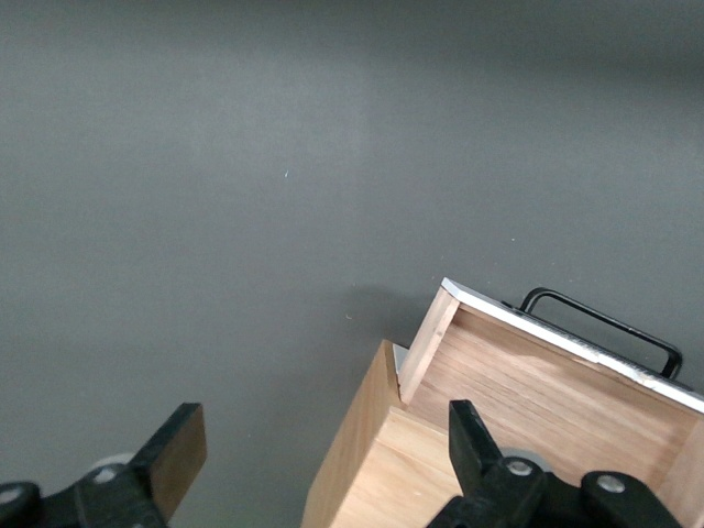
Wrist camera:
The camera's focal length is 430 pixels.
Q1. Checking: how far is the drawer at [550, 397] from my camera right now in centimetres? Reply in plain English.
A1. Looking through the camera, the drawer at [550, 397] is about 45.1 centimeters away.

Q2. Checking: how far is point [320, 265] from my camera right now in centimetres? Reply in plain English.
A2. Looking through the camera, point [320, 265] is about 57.1 centimeters away.

Q3. Checking: how far is point [341, 492] from my camera right now in centimetres? Reply in plain English.
A3. Looking through the camera, point [341, 492] is about 40.5 centimeters away.

Q4. Checking: how far is point [682, 162] from my camera right now in centimetres? Reply in plain English.
A4. Looking through the camera, point [682, 162] is about 53.5 centimeters away.

Q5. Checking: how far is point [29, 402] from my camera right now in centimetres? Reply in plain English.
A5. Looking through the camera, point [29, 402] is about 61.5 centimeters away.

Q6. Checking: how far is point [149, 218] from my camera right now in centimetres? Reply in plain English.
A6. Looking through the camera, point [149, 218] is about 57.1 centimeters away.

Q7. Guess how far point [663, 485] is from the lens. Report lengths in centimetres. Reply in plain English.
A7. Point [663, 485] lies at roughly 44.2 centimeters from the camera.

Q8. The drawer at [550, 397] to point [149, 218], how far in centimetres? Reply in plain English.
A8. As the crow flies, the drawer at [550, 397] to point [149, 218] is 54.0 centimeters.

